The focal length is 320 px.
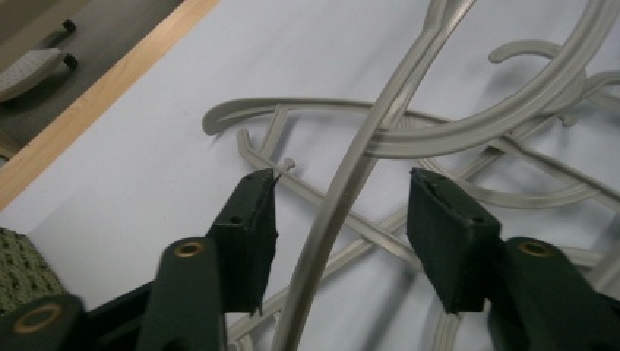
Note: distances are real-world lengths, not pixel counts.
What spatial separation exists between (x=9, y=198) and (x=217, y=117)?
25.7cm

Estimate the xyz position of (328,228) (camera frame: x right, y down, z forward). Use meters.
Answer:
(0.005, 0.015, 0.088)

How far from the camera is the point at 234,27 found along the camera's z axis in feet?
1.196

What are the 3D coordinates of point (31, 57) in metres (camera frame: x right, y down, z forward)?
(-1.257, -0.529, 1.418)

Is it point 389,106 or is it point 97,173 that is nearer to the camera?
point 389,106

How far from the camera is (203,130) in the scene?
27.6 cm

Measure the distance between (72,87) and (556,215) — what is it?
1805 millimetres

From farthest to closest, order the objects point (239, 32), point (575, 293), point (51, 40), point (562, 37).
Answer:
1. point (51, 40)
2. point (239, 32)
3. point (562, 37)
4. point (575, 293)

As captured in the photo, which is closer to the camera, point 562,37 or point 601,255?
point 601,255

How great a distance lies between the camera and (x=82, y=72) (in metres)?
1.471

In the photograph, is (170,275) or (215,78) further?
(215,78)

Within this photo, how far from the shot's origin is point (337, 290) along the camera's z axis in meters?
0.204

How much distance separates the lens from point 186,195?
0.267 metres

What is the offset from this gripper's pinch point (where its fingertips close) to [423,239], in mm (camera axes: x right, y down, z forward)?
(23, 11, -23)

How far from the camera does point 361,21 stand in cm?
32.1

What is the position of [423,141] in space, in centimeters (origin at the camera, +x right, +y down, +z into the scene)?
(3.0, -0.9, 8.5)

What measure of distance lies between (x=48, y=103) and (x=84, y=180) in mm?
1507

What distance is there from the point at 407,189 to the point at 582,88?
0.131 metres

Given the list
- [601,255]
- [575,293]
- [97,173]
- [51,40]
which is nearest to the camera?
[575,293]

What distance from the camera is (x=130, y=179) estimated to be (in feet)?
0.949

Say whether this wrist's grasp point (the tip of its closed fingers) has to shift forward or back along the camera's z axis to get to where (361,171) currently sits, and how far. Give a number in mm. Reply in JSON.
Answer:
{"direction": "back", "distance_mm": 26}

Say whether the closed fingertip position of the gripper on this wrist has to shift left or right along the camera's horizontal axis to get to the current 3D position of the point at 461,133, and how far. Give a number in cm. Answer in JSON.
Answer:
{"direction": "right", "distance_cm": 3.0}

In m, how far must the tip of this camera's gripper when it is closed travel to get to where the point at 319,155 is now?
0.144

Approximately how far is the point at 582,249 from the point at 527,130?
8.3cm

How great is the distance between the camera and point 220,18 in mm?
381

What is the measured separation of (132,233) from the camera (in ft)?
0.855

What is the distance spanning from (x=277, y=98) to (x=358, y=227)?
13.1 centimetres
